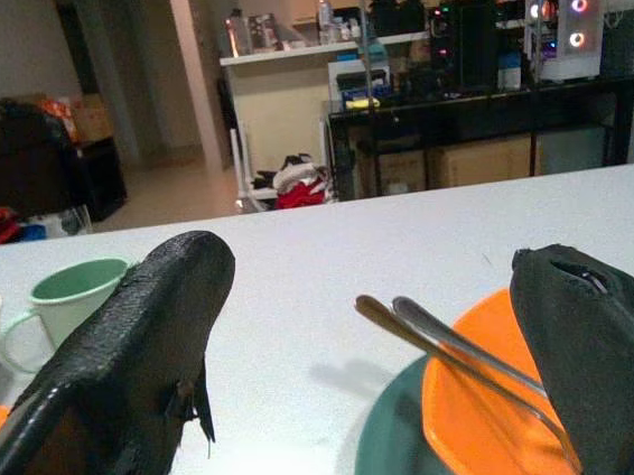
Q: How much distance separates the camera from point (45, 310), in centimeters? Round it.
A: 34 cm.
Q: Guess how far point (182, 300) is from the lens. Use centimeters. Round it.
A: 8 cm.
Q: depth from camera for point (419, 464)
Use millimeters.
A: 232 mm.
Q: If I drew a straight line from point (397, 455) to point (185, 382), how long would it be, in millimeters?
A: 191 mm.
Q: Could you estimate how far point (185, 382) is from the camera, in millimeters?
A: 78 mm.
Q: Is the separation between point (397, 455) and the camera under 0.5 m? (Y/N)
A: Y.
